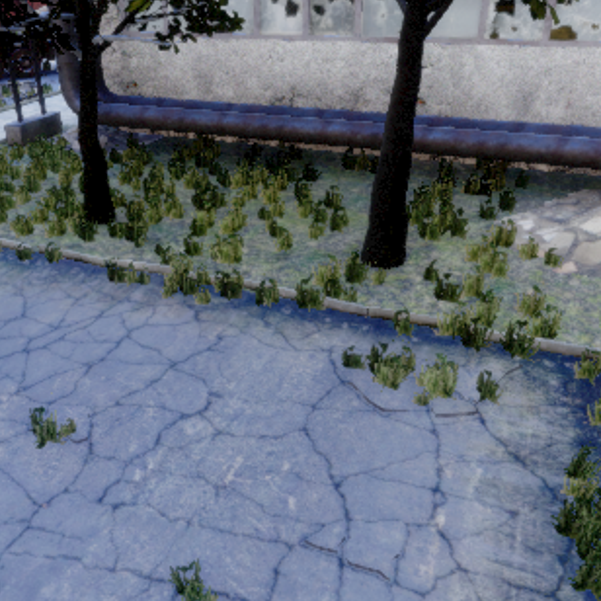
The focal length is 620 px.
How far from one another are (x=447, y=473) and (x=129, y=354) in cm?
420

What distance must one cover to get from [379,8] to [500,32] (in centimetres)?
2650

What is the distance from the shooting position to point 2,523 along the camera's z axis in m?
5.68

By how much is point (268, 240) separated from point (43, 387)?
16.9 ft

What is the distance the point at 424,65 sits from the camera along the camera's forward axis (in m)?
14.7

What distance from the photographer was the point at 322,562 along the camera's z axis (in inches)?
217

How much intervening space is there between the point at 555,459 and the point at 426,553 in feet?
6.36

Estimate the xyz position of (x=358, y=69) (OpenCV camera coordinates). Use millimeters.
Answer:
(1323, -5645, 15241)

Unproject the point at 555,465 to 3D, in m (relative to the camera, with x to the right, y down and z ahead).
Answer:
(2.53, 1.66, 6.68)

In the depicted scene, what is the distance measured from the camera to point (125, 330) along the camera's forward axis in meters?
8.64

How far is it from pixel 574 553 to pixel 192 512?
3398mm

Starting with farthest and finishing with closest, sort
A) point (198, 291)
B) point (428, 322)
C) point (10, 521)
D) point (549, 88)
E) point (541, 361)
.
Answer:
point (549, 88) > point (198, 291) > point (428, 322) > point (541, 361) > point (10, 521)

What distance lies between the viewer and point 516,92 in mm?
14443

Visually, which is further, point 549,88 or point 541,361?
point 549,88

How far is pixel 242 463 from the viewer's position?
21.3ft

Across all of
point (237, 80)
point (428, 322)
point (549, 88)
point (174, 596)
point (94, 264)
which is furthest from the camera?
point (237, 80)

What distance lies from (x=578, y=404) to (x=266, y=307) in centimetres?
422

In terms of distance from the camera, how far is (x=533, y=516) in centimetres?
609

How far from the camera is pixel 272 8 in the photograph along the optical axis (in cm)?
2879

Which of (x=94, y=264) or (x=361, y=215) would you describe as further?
(x=361, y=215)

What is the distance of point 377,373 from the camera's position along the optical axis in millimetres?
7635

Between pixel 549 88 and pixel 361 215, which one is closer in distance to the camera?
pixel 361 215

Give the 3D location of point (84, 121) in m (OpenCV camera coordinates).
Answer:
(-4.02, -3.31, 11.09)
